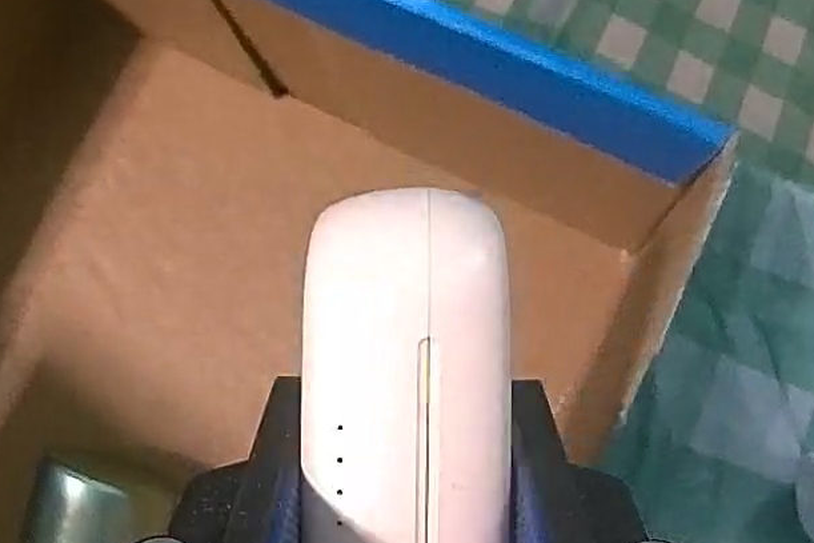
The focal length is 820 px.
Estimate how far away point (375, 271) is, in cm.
10.4
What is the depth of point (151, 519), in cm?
21.0
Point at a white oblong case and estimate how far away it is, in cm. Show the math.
Location: (408, 444)
Endpoints: (300, 452), (509, 452)
Span in the image = 509 - 300 = 209 px
Actual span ~ 2.6 cm
Distance = focal length * actual span / span in the image = 820 * 2.6 / 209 = 10.2 cm
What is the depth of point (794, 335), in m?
0.23
